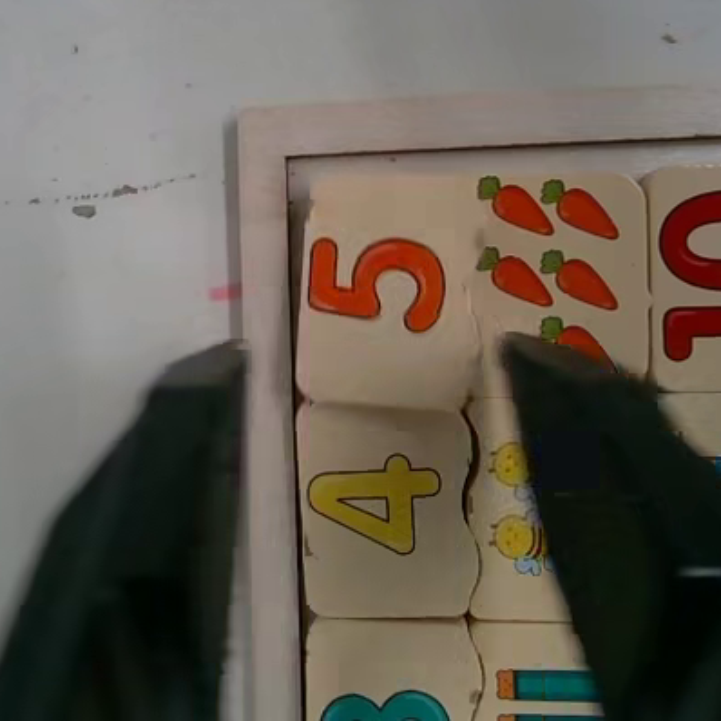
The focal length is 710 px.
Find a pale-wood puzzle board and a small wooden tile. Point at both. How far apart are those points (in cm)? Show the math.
Pale-wood puzzle board: pixel (633, 133), depth ≈ 11.2 cm
Small wooden tile: pixel (392, 671), depth ≈ 11.4 cm
Difference across the image ≈ 9.5 cm
Depth difference = 11.4 − 11.2 = 0.2 cm
Total distance = √(difference across the image² + depth difference²) = √(9.5² + 0.2²) = 9.5 cm
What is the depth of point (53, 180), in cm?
12.4
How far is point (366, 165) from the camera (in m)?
0.119
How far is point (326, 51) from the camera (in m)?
0.119
